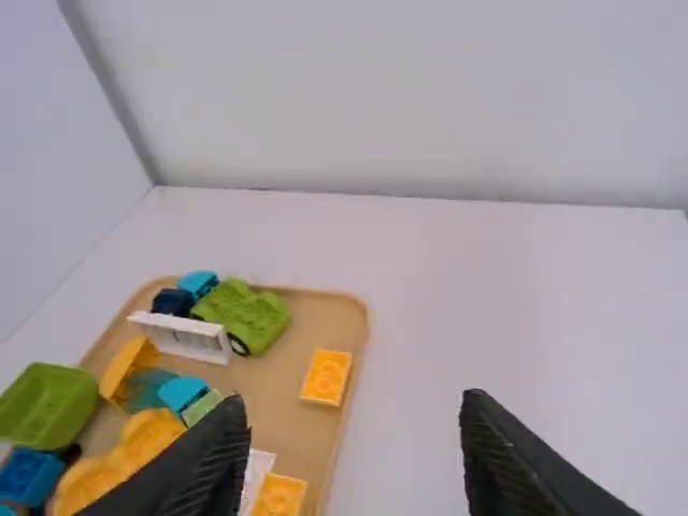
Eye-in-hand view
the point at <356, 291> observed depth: 0.444 m
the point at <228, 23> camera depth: 0.476 m
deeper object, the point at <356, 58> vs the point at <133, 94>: the point at <133, 94>
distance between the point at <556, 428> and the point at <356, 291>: 0.219 m
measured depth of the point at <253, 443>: 0.334 m
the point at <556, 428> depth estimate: 0.319 m
